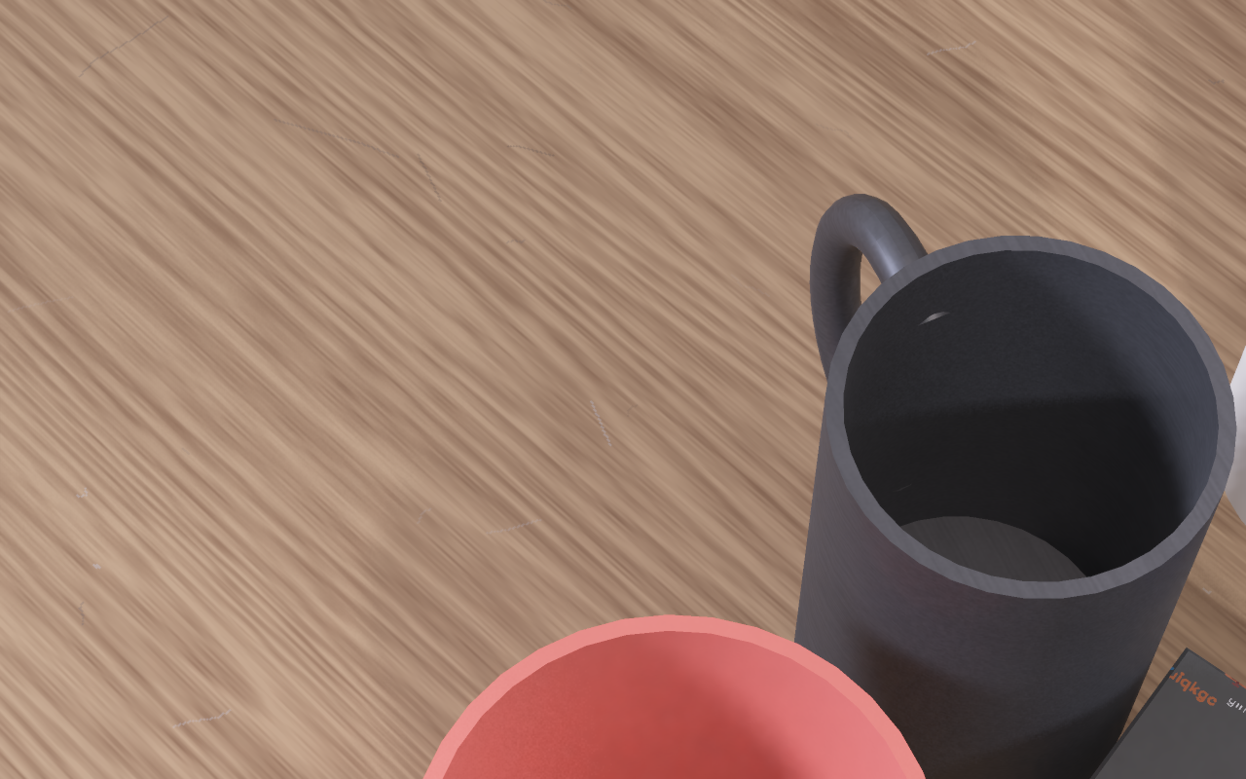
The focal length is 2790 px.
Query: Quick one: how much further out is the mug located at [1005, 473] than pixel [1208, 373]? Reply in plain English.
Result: 87 millimeters.
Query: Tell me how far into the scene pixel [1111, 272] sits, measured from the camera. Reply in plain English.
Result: 482 millimeters or so.
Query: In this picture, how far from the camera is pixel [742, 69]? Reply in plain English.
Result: The camera is 636 millimeters from pixel [742, 69].
